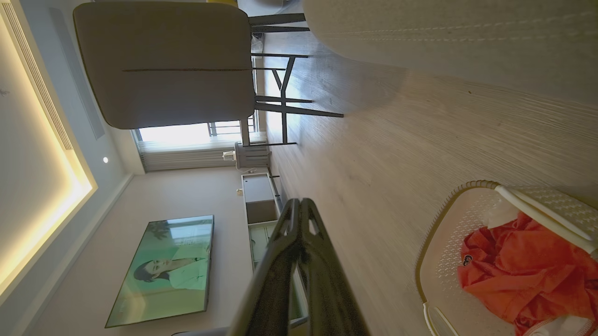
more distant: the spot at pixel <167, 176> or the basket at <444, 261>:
The spot at pixel <167, 176>
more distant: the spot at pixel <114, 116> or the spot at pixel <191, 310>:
The spot at pixel <191, 310>
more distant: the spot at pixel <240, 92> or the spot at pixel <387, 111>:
The spot at pixel <240, 92>
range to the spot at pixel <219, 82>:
86 centimeters
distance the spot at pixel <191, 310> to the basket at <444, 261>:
207 centimeters
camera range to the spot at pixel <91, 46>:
66 centimeters
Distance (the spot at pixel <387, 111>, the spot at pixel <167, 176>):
379 centimeters
